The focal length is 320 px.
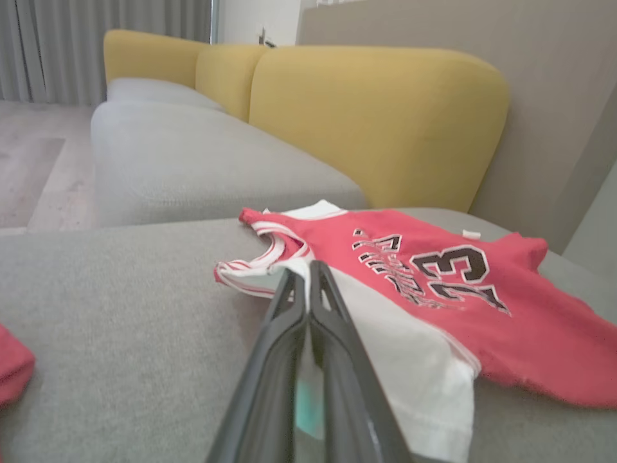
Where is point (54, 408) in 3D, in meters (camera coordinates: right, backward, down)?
(-0.135, -0.156, 0.094)

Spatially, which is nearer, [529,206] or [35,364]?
[35,364]

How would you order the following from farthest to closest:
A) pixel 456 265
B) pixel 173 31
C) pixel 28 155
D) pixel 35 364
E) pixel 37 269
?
pixel 173 31 > pixel 28 155 > pixel 456 265 > pixel 37 269 > pixel 35 364

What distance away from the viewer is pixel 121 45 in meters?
2.27

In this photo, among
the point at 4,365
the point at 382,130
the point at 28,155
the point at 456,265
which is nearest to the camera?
the point at 4,365

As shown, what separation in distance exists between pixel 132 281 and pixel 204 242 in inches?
3.66

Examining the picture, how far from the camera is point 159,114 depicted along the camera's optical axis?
3.483 ft

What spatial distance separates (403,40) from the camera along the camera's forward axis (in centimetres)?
113.8

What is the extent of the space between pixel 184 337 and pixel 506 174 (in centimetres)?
93.2

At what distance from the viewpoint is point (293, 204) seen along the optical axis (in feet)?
2.28

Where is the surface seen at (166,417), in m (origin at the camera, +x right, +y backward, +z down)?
(-0.077, -0.164, 0.101)

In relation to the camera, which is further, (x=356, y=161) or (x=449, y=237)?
(x=356, y=161)

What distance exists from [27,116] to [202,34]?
1750 millimetres

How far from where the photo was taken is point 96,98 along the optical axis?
114.75 inches

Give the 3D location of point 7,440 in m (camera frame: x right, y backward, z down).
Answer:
(-0.146, -0.138, 0.101)

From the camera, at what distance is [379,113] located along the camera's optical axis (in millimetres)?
827

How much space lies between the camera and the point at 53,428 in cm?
14.8

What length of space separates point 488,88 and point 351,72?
0.37m

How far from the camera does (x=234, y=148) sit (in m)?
0.84

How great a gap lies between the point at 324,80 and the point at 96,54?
111.69 inches

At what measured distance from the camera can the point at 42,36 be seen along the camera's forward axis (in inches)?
100.46

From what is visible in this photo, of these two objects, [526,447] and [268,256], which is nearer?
[526,447]

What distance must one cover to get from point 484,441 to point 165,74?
2.86 meters
